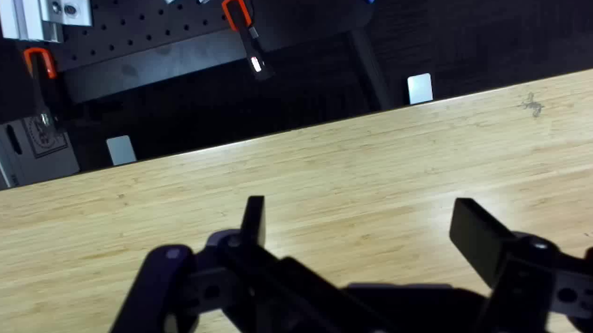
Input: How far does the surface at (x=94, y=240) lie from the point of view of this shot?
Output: The estimated depth of the surface at (x=94, y=240) from the camera is 53.5 centimetres.
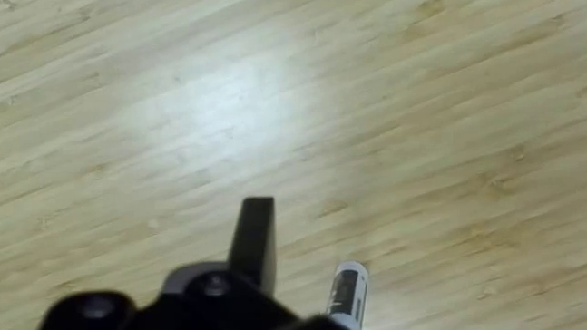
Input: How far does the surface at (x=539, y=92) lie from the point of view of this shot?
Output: The estimated depth of the surface at (x=539, y=92) from the camera is 32.4 centimetres.
